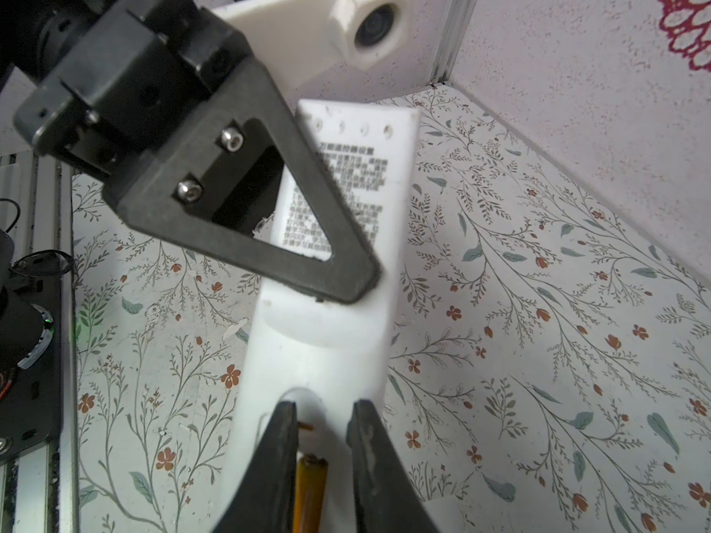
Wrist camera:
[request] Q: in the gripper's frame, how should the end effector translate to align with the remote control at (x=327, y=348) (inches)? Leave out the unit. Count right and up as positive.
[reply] 0.1, 0.6
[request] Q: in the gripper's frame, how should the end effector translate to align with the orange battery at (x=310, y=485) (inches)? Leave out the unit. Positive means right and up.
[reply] -0.1, -0.3
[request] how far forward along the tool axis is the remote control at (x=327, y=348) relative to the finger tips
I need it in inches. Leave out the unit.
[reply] 0.4
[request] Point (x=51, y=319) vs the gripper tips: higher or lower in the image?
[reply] higher
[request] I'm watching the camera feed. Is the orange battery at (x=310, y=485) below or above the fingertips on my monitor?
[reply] below
